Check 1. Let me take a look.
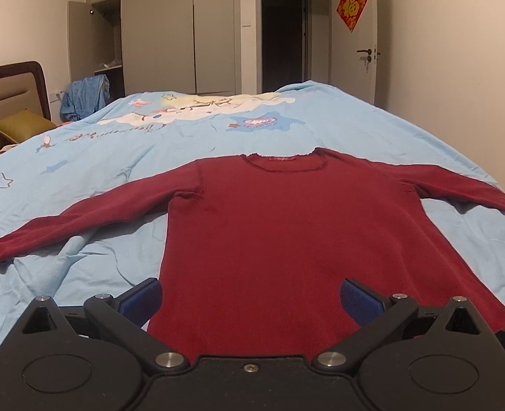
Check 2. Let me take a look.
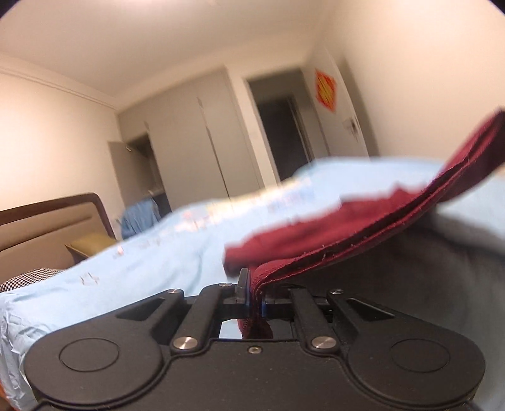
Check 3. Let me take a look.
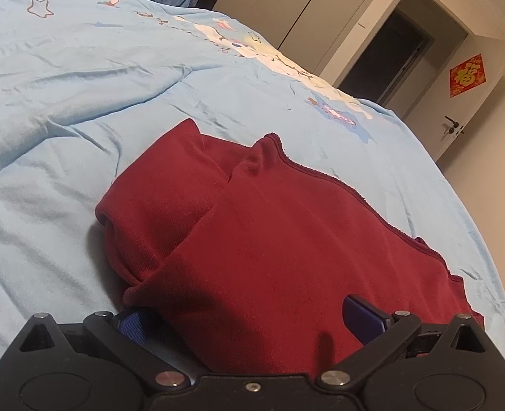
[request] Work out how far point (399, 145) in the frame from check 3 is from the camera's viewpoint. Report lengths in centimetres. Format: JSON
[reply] {"value_cm": 93}
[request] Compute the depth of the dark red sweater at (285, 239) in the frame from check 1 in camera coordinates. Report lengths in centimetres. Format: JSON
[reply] {"value_cm": 33}
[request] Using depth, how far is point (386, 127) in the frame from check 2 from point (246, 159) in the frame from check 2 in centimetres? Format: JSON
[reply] {"value_cm": 186}
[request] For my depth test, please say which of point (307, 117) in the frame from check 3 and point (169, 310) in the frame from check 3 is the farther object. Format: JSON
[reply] {"value": "point (307, 117) in the frame from check 3"}
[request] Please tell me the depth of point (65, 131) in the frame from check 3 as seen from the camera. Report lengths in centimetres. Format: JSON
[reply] {"value_cm": 19}
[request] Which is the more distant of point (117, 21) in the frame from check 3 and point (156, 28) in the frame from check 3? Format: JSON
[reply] {"value": "point (156, 28) in the frame from check 3"}
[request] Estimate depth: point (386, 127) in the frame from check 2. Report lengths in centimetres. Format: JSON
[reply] {"value_cm": 212}
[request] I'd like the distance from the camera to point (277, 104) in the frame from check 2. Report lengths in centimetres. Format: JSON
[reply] {"value_cm": 446}
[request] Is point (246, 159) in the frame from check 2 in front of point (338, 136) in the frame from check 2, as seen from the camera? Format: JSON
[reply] {"value": false}
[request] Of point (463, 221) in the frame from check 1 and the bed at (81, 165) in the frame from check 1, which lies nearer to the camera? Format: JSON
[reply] {"value": "point (463, 221) in the frame from check 1"}
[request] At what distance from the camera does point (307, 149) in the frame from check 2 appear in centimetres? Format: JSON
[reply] {"value_cm": 458}
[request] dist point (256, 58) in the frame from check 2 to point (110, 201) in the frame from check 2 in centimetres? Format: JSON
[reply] {"value_cm": 281}
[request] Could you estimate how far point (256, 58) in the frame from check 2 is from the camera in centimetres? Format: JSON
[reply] {"value_cm": 286}
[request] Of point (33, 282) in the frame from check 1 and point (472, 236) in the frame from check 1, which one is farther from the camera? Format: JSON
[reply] {"value": "point (472, 236) in the frame from check 1"}
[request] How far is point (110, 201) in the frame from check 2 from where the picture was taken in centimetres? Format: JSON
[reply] {"value_cm": 257}
